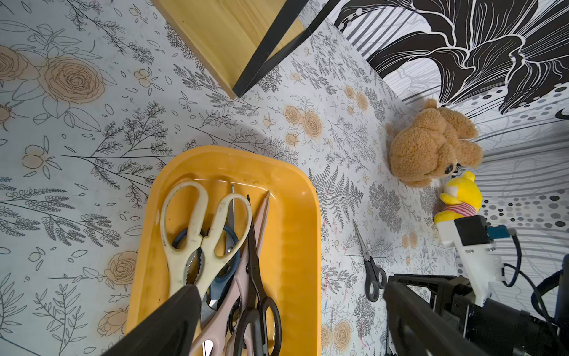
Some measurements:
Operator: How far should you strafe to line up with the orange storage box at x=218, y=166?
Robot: Left 7.0 cm
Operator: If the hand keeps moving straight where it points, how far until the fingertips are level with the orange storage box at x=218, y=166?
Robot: 12.4 cm
